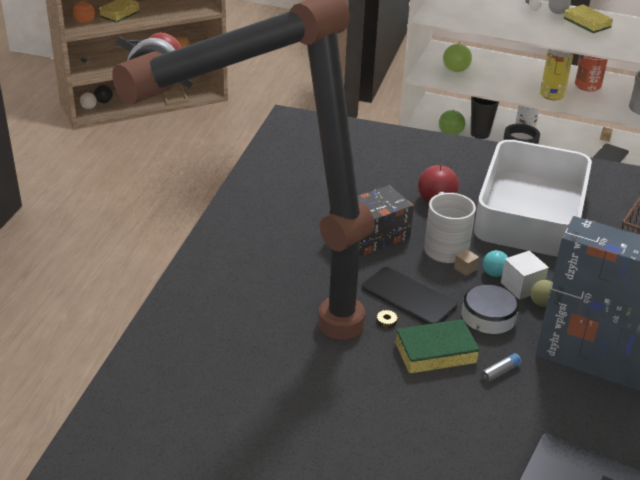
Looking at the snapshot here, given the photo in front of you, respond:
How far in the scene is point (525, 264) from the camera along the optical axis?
1568mm

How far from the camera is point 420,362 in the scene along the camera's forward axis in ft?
4.660

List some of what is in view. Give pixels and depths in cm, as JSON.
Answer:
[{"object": "ball", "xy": [494, 263], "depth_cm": 159.2}, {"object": "sponge", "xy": [436, 346], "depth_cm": 143.7}]

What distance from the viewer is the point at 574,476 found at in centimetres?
127.2

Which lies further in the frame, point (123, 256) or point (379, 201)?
point (123, 256)

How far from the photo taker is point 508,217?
1.654 metres

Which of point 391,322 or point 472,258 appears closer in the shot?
point 391,322

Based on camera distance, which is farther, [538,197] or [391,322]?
[538,197]

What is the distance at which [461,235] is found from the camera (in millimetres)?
1614

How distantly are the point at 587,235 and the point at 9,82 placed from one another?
2.800m

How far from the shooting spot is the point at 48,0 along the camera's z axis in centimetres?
323.5

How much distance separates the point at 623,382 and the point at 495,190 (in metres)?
0.509

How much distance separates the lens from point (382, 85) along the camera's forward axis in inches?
146.08

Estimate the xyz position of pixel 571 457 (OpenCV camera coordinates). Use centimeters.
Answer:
(33.1, 28.7, 129.8)

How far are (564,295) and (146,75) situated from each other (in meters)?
0.648

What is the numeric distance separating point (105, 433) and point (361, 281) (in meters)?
0.490

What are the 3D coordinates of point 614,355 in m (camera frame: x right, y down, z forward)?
(0.420, 0.165, 1.404)

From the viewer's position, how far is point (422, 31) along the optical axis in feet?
8.873
